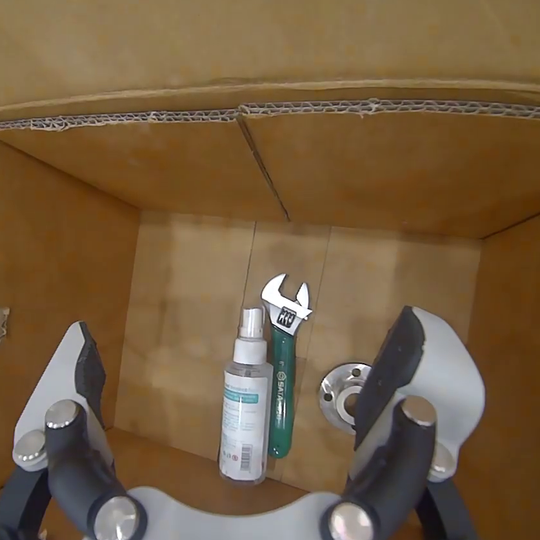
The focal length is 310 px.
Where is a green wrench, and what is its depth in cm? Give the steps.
Pixel: (280, 382)
Opposite edges: (284, 273), (292, 437)
Size in pixels = √((292 - 284)² + (437 - 273)²) = 164 px
True size ≈ 13.7 cm
Distance = focal length · true size / size in pixels = 310 · 13.7 / 164 = 25.9 cm
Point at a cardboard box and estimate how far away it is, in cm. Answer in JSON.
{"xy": [32, 272], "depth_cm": 20.2}
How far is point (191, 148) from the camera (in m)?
0.15
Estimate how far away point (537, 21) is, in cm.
6.5
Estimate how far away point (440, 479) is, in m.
0.08
